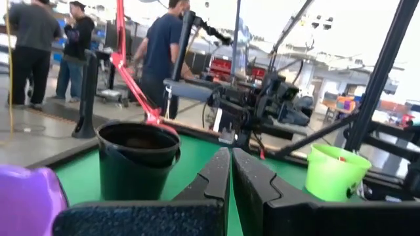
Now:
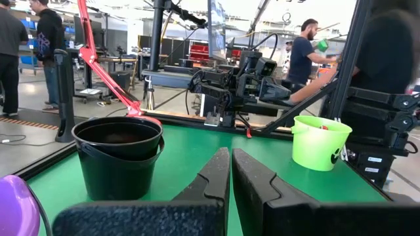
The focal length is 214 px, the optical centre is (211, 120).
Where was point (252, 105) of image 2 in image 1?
[268, 127]
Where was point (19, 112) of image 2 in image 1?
[43, 104]
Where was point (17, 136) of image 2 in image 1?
[38, 127]
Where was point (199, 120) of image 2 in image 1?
[214, 134]
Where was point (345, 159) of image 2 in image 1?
[361, 195]
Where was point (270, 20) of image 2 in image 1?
[293, 44]
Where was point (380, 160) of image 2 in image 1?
[399, 200]
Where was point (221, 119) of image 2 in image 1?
[236, 137]
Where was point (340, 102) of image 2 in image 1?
[360, 135]
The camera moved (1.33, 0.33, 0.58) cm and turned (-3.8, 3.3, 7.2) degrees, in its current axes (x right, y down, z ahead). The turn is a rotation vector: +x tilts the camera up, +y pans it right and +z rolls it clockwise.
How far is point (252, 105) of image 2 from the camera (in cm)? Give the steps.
In image 1: (268, 127)
Lens distortion: small
Without the rotation = (268, 127) rotated by (3.8, -3.3, -7.2) degrees = (255, 106)
Disparity in x = 255 - 252 = 3 px, too small to triangulate
Depth ≈ 108.7 cm
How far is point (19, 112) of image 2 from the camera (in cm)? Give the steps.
In image 1: (43, 104)
Lens distortion: small
Without the rotation = (43, 104) rotated by (3.8, -3.3, -7.2) degrees = (20, 112)
Disparity in x = 20 - 19 = 1 px, too small to triangulate
Depth ≈ 316.5 cm
